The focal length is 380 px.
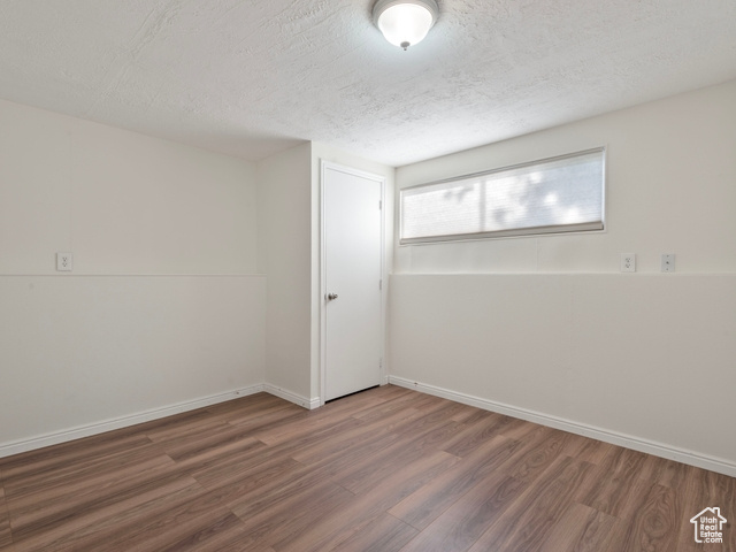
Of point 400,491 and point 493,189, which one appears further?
point 493,189

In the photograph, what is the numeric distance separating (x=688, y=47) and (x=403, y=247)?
268 centimetres

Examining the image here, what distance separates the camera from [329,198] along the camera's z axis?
140 inches

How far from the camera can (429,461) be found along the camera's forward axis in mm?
2480

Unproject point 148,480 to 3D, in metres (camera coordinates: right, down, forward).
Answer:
(-1.30, 1.21, 2.26)

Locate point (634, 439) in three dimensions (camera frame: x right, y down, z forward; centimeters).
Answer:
(183, 113, 262)

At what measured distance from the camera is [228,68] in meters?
2.21

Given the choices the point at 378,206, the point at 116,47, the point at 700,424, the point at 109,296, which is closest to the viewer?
the point at 116,47

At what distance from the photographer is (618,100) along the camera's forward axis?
8.51ft

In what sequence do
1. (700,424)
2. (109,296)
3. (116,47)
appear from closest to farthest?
1. (116,47)
2. (700,424)
3. (109,296)

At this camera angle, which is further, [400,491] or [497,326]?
[497,326]

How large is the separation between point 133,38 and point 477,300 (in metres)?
3.01

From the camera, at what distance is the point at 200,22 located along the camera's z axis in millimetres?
1810

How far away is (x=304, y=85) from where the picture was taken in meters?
2.41

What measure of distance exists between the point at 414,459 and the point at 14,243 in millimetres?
3123

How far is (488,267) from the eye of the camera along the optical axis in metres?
3.46

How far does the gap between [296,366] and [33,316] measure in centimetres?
199

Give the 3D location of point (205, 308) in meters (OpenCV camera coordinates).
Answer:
(-1.52, 0.31, 3.57)

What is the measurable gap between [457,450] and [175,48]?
2974 millimetres

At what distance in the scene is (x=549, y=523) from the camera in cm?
187

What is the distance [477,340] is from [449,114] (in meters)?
1.93

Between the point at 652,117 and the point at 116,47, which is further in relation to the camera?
the point at 652,117

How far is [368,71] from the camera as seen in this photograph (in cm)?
225
